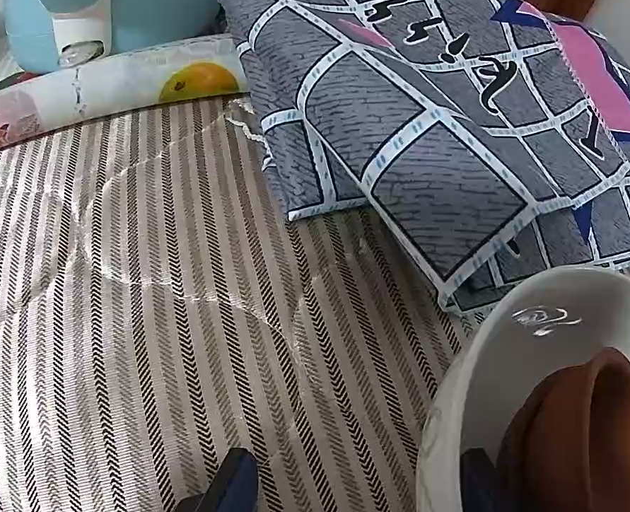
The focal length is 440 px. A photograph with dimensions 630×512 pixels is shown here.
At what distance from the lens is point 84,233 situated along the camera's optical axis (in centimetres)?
16.3

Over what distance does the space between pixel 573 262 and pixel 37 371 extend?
236 mm

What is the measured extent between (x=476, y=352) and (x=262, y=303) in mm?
86

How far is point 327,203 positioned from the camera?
6.70 inches

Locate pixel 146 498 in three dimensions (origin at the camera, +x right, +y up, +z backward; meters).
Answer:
(-0.054, -0.070, -0.110)

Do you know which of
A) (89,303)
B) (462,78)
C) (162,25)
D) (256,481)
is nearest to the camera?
(256,481)

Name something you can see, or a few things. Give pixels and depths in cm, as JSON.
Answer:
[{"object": "folded grey checked cloth", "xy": [455, 138], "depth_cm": 12.4}, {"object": "rolled fruit-print mat", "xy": [32, 111], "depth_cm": 17.5}, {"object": "white bowl", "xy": [597, 316], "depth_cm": 11.9}, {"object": "brown bowl", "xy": [611, 450], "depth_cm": 10.1}]

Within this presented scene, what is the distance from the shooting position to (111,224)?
6.57 inches

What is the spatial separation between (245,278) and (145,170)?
7.5 cm

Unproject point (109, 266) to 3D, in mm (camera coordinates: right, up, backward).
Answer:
(-79, -1, -156)

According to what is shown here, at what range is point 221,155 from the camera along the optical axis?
0.639 feet

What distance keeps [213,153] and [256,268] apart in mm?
67

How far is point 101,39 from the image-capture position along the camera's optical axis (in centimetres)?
19.4

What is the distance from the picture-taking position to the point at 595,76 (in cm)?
21.0

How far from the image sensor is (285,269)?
0.16 metres

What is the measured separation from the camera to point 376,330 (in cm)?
15.4

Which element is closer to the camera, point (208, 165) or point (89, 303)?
point (89, 303)

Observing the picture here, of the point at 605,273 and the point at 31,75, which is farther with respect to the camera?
the point at 31,75
